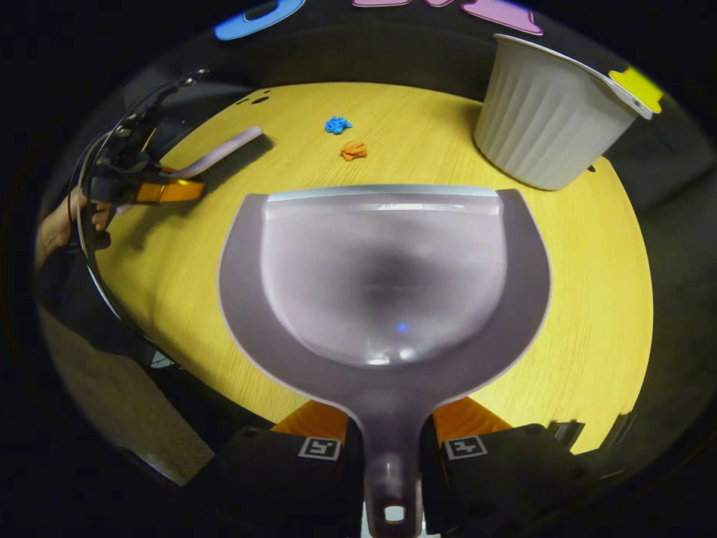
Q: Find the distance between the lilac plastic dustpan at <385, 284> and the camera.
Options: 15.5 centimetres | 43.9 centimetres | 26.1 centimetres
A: 15.5 centimetres
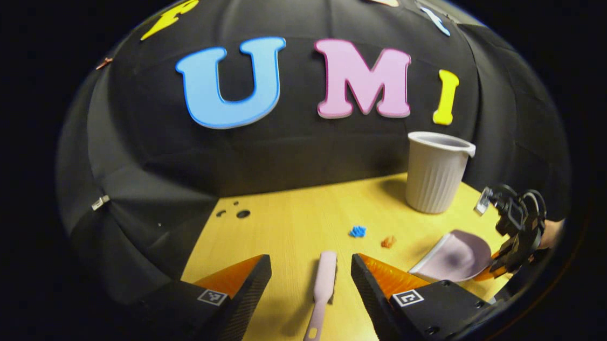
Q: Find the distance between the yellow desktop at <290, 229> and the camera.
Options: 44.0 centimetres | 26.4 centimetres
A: 44.0 centimetres
